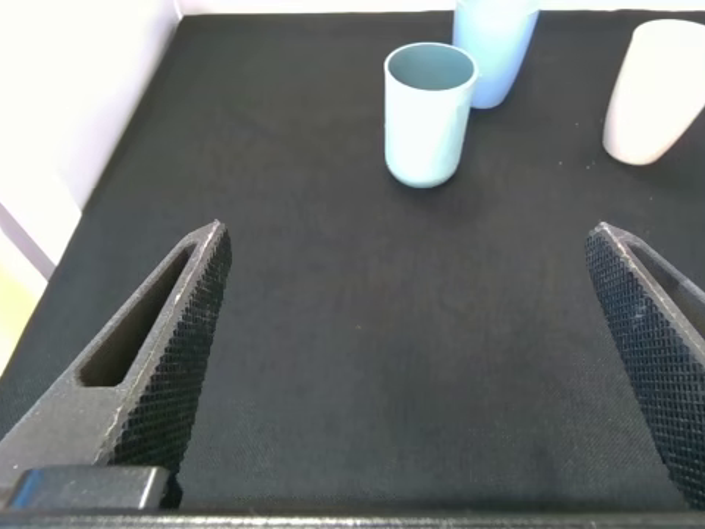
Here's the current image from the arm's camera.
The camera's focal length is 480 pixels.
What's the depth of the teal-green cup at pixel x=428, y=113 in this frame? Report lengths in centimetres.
Close to 34.8 cm.
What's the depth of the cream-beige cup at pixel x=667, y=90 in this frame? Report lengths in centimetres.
Close to 36.4 cm.
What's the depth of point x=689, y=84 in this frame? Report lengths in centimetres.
Close to 35.4 cm.
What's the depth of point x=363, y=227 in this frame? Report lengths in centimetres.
Close to 39.3 cm.
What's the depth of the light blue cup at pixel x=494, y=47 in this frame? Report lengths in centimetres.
Close to 42.2 cm.
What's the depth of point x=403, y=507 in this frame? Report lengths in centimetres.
Close to 26.0 cm.
